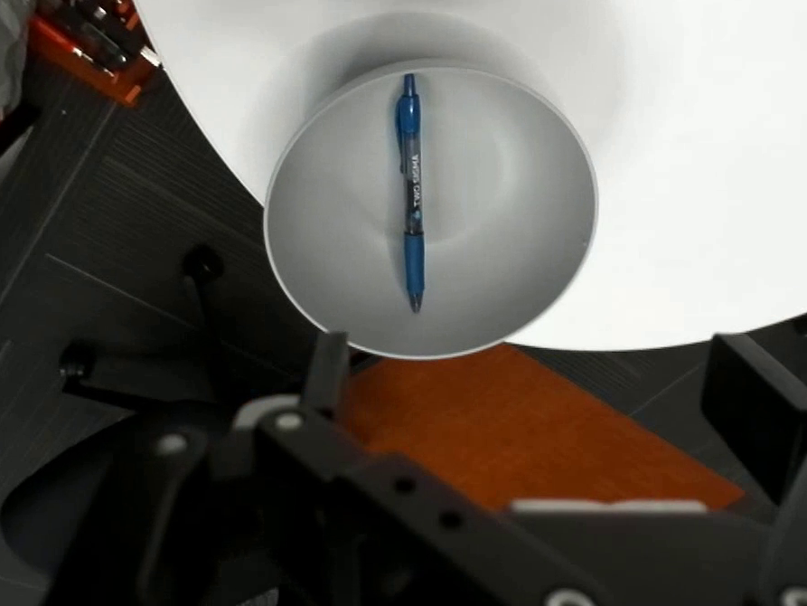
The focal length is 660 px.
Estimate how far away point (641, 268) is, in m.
0.47
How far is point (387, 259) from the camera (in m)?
0.43
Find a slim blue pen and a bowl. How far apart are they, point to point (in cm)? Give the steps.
Slim blue pen: pixel (413, 194), depth ≈ 39.5 cm
Bowl: pixel (517, 218), depth ≈ 40.6 cm
Offset across the image ≈ 6.5 cm
Depth offset = 40.6 − 39.5 = 1.1 cm
Total distance = √(offset across the image² + depth offset²) = √(6.5² + 1.1²) = 6.6 cm
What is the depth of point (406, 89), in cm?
36.3
